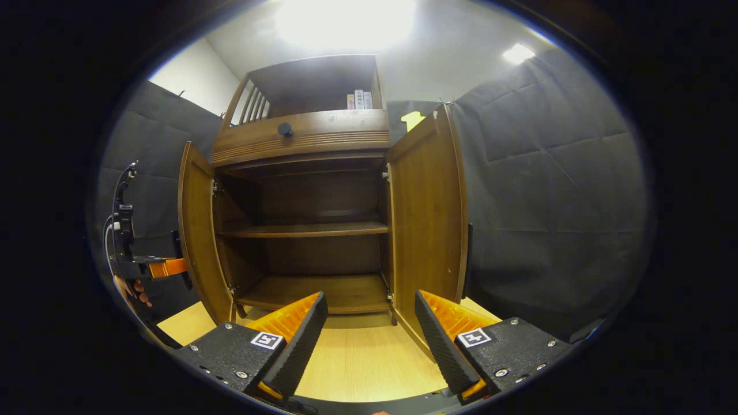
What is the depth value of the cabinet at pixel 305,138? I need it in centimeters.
~44.7 cm.
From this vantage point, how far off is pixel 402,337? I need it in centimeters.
~44.3 cm.
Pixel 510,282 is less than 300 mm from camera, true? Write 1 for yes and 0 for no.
0
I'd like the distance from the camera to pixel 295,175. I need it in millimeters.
~769 mm.
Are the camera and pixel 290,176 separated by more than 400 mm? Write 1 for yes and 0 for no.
1
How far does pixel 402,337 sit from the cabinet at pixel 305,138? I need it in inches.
~28.3 in.
